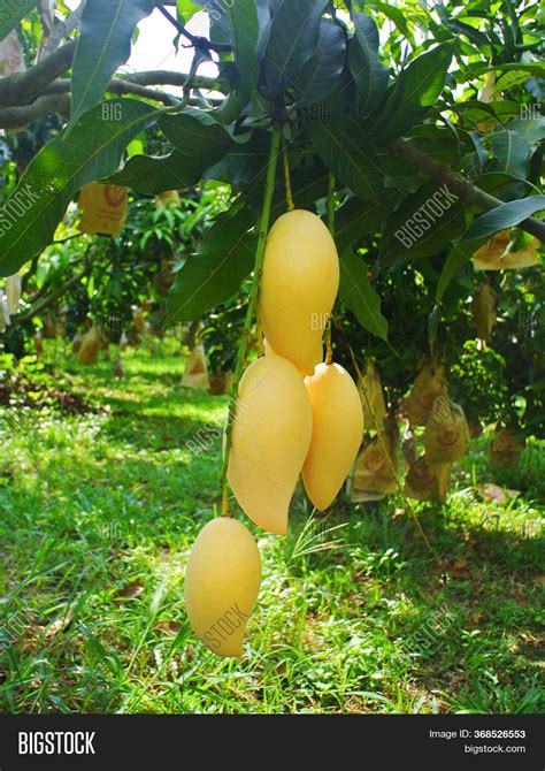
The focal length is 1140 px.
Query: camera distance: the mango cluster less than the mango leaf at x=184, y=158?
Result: yep
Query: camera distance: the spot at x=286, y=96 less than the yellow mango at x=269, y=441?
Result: nope
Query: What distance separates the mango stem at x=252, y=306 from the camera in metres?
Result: 0.924
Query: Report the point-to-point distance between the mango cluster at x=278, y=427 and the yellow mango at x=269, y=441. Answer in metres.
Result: 0.013
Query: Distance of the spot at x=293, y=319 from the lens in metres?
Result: 0.941
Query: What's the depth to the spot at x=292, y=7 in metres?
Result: 1.005
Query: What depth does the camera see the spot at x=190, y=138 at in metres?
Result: 1.039
